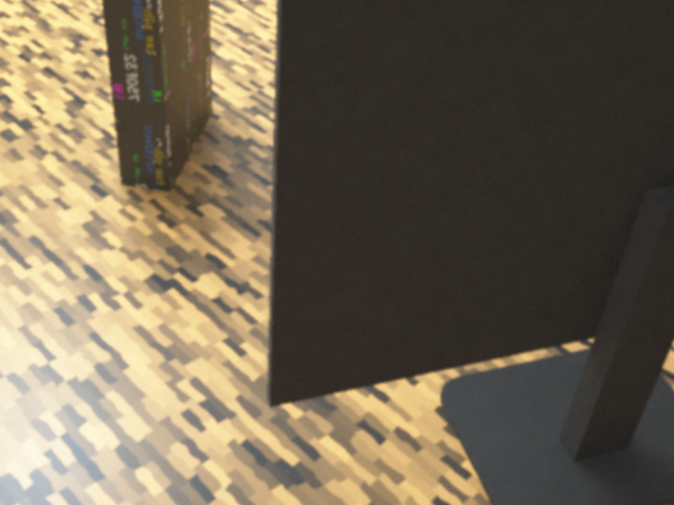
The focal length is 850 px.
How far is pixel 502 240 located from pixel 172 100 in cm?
51.0

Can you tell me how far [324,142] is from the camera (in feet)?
1.52

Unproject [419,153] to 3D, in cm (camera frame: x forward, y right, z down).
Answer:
(49.0, 4.8, -5.7)

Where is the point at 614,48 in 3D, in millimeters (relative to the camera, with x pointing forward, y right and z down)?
(483, 162, -119)

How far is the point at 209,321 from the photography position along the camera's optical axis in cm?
84.1

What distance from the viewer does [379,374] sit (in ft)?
2.00

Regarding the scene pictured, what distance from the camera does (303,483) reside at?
70.8 cm

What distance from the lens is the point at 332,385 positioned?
1.976 ft

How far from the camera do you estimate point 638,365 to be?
2.171 feet

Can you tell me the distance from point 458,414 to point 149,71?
0.47 metres

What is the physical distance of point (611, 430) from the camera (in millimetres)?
713

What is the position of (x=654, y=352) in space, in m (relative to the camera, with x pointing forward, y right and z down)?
(0.657, 0.247, 0.078)

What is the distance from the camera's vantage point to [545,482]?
71.1 cm

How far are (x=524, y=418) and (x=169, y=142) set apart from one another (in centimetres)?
49.0

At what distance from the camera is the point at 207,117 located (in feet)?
3.65
